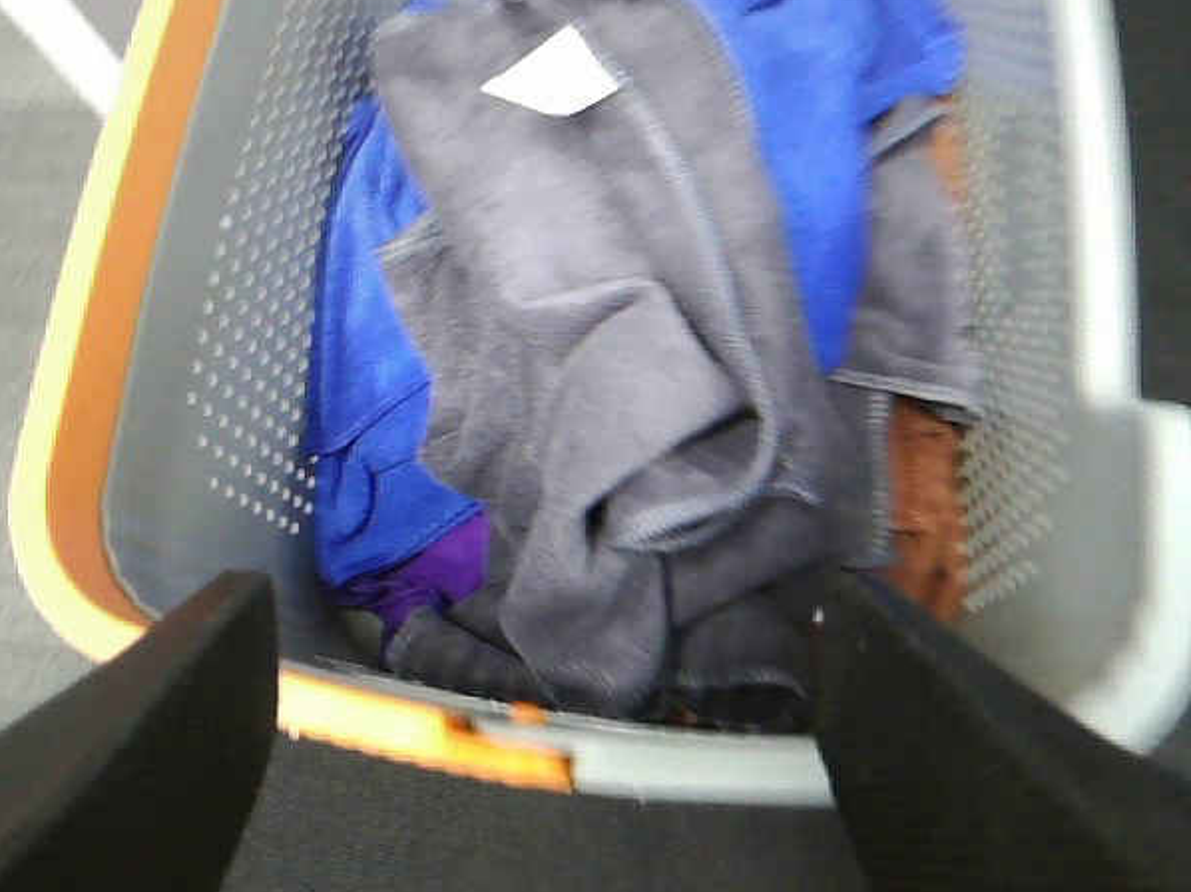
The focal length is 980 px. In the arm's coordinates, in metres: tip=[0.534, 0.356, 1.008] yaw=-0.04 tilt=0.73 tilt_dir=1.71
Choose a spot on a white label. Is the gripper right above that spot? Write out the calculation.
White label: at (550, 76)
Going straight down, the gripper lands at: (624, 704)
Gap right in the picture ≈ -0.018 m
Gap up in the picture ≈ 0.185 m
Picture right, in the arm's axes = (cos(yaw), sin(yaw)) = (cos(-0.04), sin(-0.04)) = (0.999, -0.040)
Picture up, in the arm's axes = (-sin(yaw), cos(yaw)) = (0.040, 0.999)
Move = gap right × picture right + gap up × picture up = -0.018 × (0.999, -0.040) + 0.185 × (0.040, 0.999) = (-0.011, 0.186) m
New position = tip + move = (0.534, 0.356) + (-0.011, 0.186) = (0.523, 0.542) m
Distance to move = √((-0.011)² + 0.186²) = 0.186 m
Lined up (within 0.02 m)? 0.186 ≥ 0.02, so no
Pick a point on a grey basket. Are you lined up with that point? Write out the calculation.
Grey basket: at (245, 331)
Going straight down, the gripper lands at: (624, 704)
Gap right in the picture ≈ -0.126 m
Gap up in the picture ≈ 0.120 m
Picture right, in the arm's axes = (cos(yaw), sin(yaw)) = (cos(-0.04), sin(-0.04)) = (0.999, -0.040)
Picture up, in the arm's axes = (-sin(yaw), cos(yaw)) = (0.040, 0.999)
Move = gap right × picture right + gap up × picture up = -0.126 × (0.999, -0.040) + 0.120 × (0.040, 0.999) = (-0.121, 0.125) m
New position = tip + move = (0.534, 0.356) + (-0.121, 0.125) = (0.413, 0.481) m
Distance to move = √((-0.121)² + 0.125²) = 0.174 m
Lined up (within 0.02 m)? 0.174 ≥ 0.02, so no
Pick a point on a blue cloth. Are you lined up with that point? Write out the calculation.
Blue cloth: at (811, 130)
Going straight down, the gripper lands at: (624, 704)
Gap right in the picture ≈ 0.073 m
Gap up in the picture ≈ 0.217 m
Picture right, in the arm's axes = (cos(yaw), sin(yaw)) = (cos(-0.04), sin(-0.04)) = (0.999, -0.040)
Picture up, in the arm's axes = (-sin(yaw), cos(yaw)) = (0.040, 0.999)
Move = gap right × picture right + gap up × picture up = 0.073 × (0.999, -0.040) + 0.217 × (0.040, 0.999) = (0.082, 0.214) m
New position = tip + move = (0.534, 0.356) + (0.082, 0.214) = (0.616, 0.570) m
Distance to move = √(0.082² + 0.214²) = 0.229 m
Lined up (within 0.02 m)? 0.229 ≥ 0.02, so no
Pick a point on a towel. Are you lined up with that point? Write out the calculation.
Towel: at (594, 353)
Going straight down, the gripper lands at: (624, 704)
Gap right in the picture ≈ -0.006 m
Gap up in the picture ≈ 0.095 m
Picture right, in the arm's axes = (cos(yaw), sin(yaw)) = (cos(-0.04), sin(-0.04)) = (0.999, -0.040)
Picture up, in the arm's axes = (-sin(yaw), cos(yaw)) = (0.040, 0.999)
Move = gap right × picture right + gap up × picture up = -0.006 × (0.999, -0.040) + 0.095 × (0.040, 0.999) = (-0.002, 0.095) m
New position = tip + move = (0.534, 0.356) + (-0.002, 0.095) = (0.532, 0.451) m
Distance to move = √((-0.002)² + 0.095²) = 0.095 m
Lined up (within 0.02 m)? 0.095 ≥ 0.02, so no
